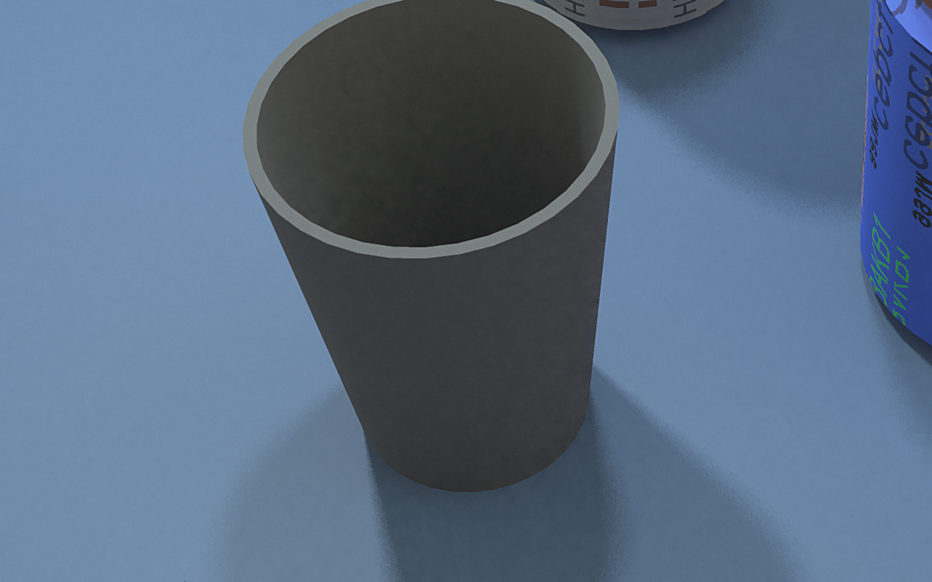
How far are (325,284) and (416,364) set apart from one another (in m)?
0.029

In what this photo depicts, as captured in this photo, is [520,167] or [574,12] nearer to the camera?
[520,167]

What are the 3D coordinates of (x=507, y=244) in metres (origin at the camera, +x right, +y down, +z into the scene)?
(0.008, -0.010, 0.473)

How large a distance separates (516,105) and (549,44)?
0.024 m

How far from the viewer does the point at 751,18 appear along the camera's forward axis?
65.1cm

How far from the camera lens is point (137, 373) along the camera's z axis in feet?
1.932

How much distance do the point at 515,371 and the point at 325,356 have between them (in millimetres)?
86

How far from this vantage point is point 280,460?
1.859ft

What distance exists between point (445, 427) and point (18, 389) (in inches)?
4.95

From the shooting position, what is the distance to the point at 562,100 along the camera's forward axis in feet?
1.719

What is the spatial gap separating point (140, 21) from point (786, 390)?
0.231 m

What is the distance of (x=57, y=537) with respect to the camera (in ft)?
1.831

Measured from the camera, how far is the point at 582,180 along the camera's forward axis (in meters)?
0.480

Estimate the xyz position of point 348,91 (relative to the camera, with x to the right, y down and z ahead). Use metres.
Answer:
(-0.027, -0.046, 0.531)

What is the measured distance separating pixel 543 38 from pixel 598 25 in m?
0.131

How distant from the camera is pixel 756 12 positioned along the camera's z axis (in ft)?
2.141

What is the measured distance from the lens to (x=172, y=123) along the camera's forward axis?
647mm

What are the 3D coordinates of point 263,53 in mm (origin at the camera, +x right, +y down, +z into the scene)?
(-58, -68, 662)

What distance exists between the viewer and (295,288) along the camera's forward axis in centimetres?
60.2

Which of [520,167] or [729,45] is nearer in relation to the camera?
[520,167]
